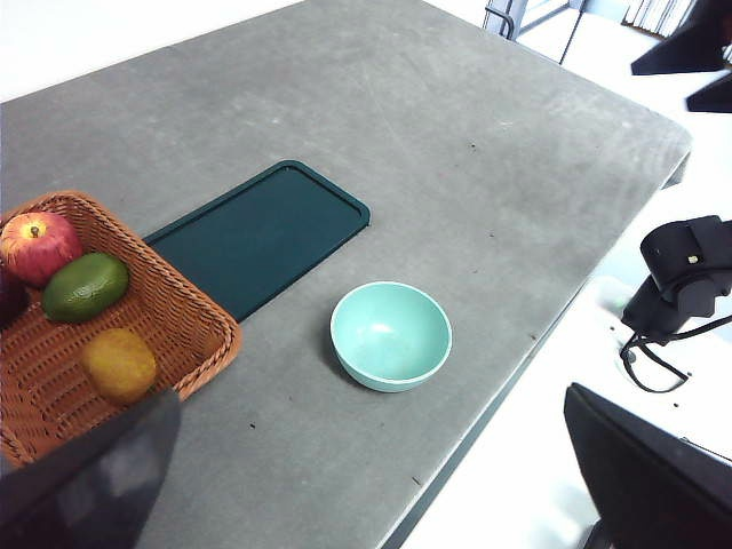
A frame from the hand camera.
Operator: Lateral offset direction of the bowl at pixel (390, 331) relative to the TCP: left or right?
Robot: right
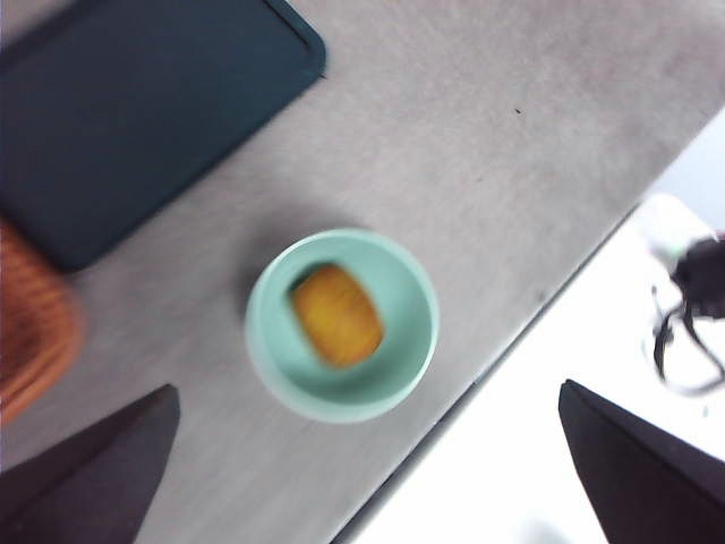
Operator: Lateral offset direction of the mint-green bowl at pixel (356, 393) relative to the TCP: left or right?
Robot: left
